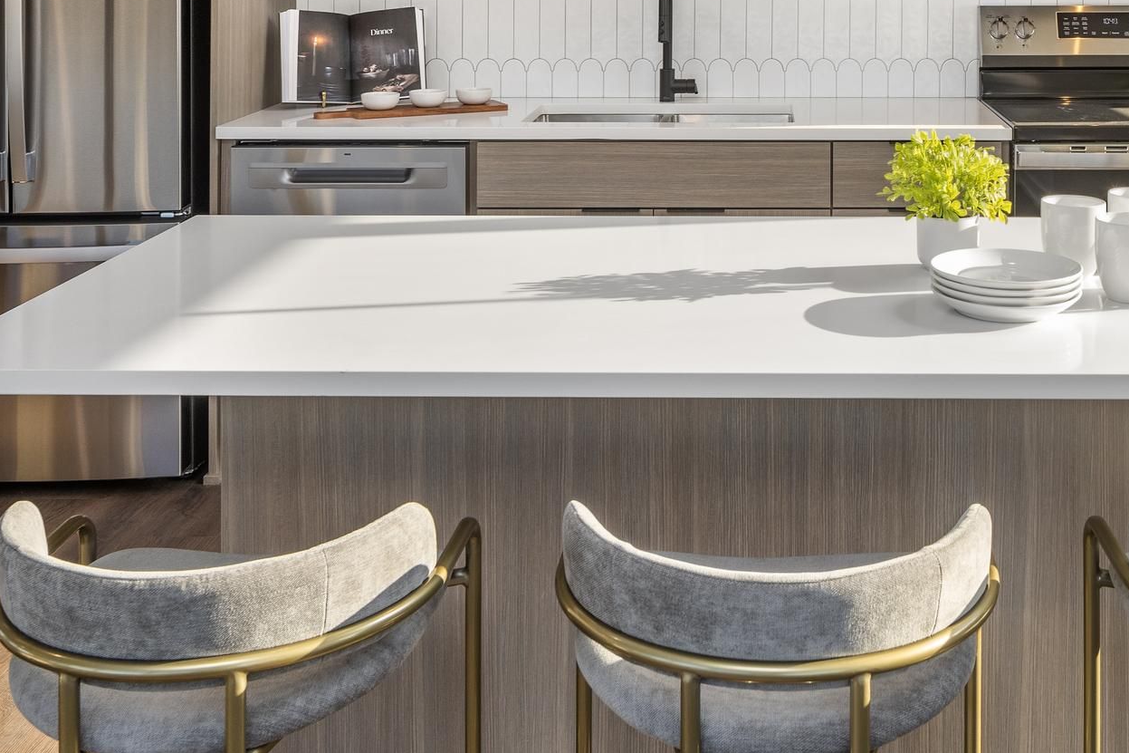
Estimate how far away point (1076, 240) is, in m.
2.34
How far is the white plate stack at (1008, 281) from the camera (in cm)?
215.2
